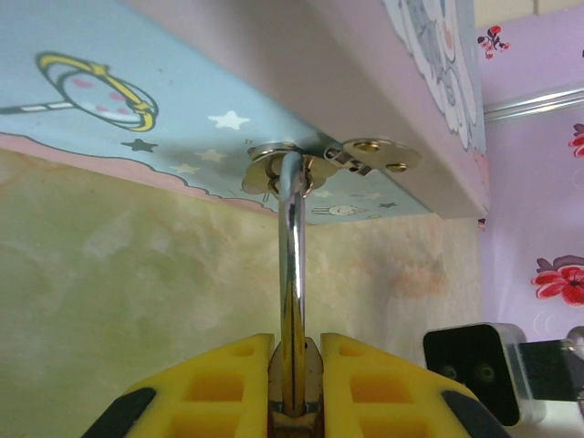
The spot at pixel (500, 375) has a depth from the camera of 15.1 centimetres.
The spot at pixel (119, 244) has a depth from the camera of 9.1 centimetres.
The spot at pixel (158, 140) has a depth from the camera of 6.6 centimetres.
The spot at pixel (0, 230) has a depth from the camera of 7.1 centimetres.
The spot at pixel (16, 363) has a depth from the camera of 7.1 centimetres.
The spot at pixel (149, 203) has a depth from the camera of 9.9 centimetres.
